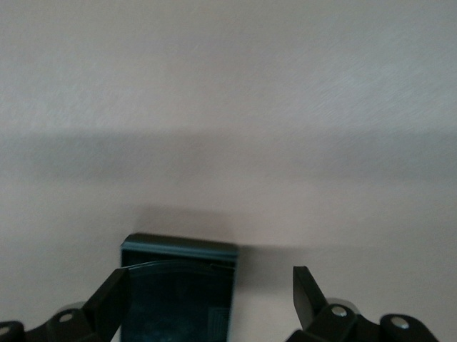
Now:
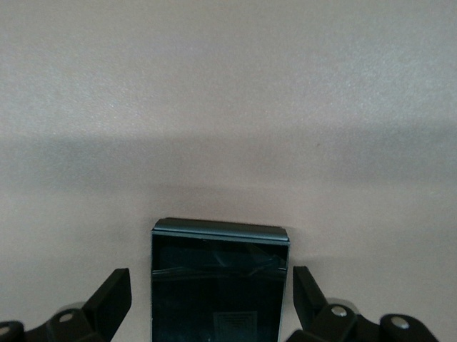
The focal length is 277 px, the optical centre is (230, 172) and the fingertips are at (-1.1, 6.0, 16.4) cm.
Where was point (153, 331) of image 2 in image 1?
[121, 331]
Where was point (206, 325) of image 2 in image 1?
[167, 326]
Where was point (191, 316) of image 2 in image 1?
[154, 319]
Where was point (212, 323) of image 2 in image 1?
[172, 326]
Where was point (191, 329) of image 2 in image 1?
[154, 330]
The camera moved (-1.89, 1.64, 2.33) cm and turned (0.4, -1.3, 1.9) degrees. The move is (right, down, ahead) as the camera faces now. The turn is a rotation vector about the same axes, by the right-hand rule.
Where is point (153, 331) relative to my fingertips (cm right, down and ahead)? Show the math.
In image 1: (121, 331)
Lens distortion: small
Without the rotation = (121, 331) rotated by (-0.4, 1.3, -1.9) degrees = (133, 336)
Disparity in x = 133 - 153 = -20 px
Pixels from centre = 133 - 230 = -97 px
Depth = (focal length * move right - pixels from centre * move ahead) / disparity = (277 * (-1.89) - (-97) * 2.33) / (-20) = (-523.53 - (-226.01)) / (-20) = -297.52 / (-20) = 14.9 cm
Right of the camera: about -4.2 cm
Down from the camera: about 8.7 cm
Offset = (right, down, depth) - fingertips = (-4.2, 8.7, 14.9) - (-1.1, 6.0, 16.4) = (-3.1, 2.7, -1.5) cm
Would the fingertips close on that exact spot? no
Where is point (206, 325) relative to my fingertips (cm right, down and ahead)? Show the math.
In image 1: (167, 326)
Lens distortion: small
Without the rotation = (167, 326) rotated by (-0.4, 1.3, -1.9) degrees = (178, 330)
Disparity in x = 178 - 206 = -28 px
Pixels from centre = 178 - 230 = -52 px
Depth = (focal length * move right - pixels from centre * move ahead) / disparity = (277 * (-1.89) - (-52) * 2.33) / (-28) = (-523.53 - (-121.16)) / (-28) = -402.37 / (-28) = 14.4 cm
Right of the camera: about -1.2 cm
Down from the camera: about 8.1 cm
Offset = (right, down, depth) - fingertips = (-1.2, 8.1, 14.4) - (-1.1, 6.0, 16.4) = (-0.1, 2.1, -2.0) cm
Would the fingertips close on that exact spot? no
